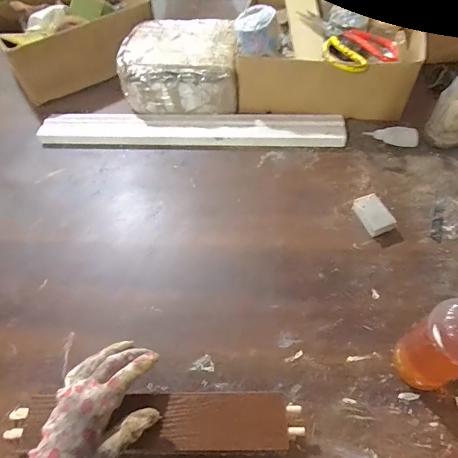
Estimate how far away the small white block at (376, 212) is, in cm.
55.1
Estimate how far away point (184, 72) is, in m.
0.654
